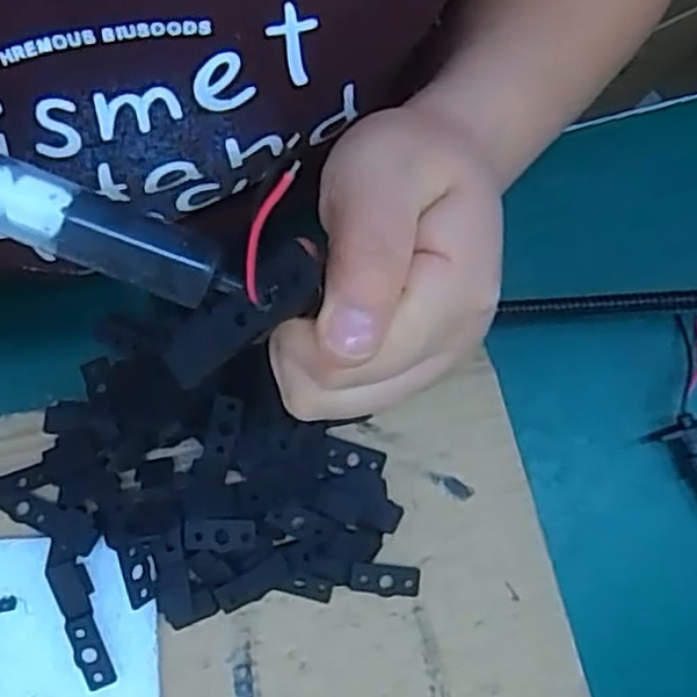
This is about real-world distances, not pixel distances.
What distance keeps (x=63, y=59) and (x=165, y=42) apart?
0.030 m

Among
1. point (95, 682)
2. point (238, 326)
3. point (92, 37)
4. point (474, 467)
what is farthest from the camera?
point (474, 467)

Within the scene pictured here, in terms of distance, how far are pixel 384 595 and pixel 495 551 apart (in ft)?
0.168

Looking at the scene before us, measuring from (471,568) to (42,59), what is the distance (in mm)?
258

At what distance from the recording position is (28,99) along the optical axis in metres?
0.222

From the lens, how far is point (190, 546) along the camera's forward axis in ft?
1.055

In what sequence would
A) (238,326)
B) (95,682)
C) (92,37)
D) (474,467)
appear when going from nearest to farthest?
(238,326), (92,37), (95,682), (474,467)

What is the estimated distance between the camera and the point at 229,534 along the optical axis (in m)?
0.322

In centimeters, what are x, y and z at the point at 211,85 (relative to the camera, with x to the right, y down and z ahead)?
(-4.1, -7.8, 23.6)

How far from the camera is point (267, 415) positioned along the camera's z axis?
328 mm

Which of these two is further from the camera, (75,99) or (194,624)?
(194,624)

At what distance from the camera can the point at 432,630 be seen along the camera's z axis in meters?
0.344

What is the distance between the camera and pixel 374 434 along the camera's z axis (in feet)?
1.170

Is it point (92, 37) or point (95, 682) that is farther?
point (95, 682)

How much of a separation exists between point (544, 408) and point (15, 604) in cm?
24.0

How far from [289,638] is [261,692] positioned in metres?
0.025

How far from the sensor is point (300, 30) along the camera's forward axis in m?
0.235

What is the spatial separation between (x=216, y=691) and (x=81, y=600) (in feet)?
0.222

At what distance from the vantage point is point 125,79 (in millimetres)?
229

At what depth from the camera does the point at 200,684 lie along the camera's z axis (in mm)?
328

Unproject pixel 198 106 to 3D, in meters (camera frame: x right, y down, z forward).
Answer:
(-0.046, -0.073, 0.240)

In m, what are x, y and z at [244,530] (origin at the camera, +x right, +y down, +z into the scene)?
(-0.043, 0.074, 0.322)
